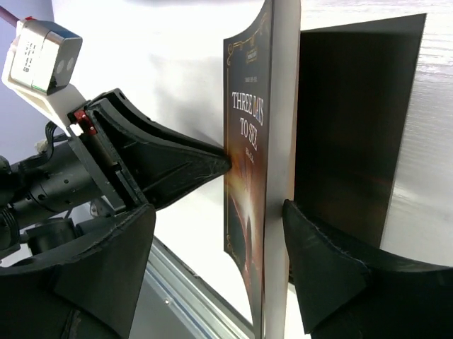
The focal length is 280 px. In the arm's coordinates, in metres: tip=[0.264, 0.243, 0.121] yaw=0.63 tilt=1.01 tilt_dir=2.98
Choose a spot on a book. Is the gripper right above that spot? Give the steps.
Book: at (262, 56)
Where the gripper would land: (312, 177)
Gap right in the picture ≈ 0.009 m (measured in the arm's xy plane; from this camera angle, the point appears left of the landing spot)
Gap up in the picture ≈ 0.077 m
Picture right, in the arm's axes = (cos(yaw), sin(yaw)) = (cos(0.63), sin(0.63)) = (0.808, 0.589)
Picture up, in the arm's axes = (-sin(yaw), cos(yaw)) = (-0.589, 0.808)
Move = gap right × picture right + gap up × picture up = 0.009 × (0.808, 0.589) + 0.077 × (-0.589, 0.808) = (-0.038, 0.068) m
Goal = tip + move = (0.264, 0.243) + (-0.038, 0.068) = (0.226, 0.311) m
Distance to move = √((-0.038)² + 0.068²) = 0.078 m
Lined up (within 0.02 m)? 0.078 ≥ 0.02, so no
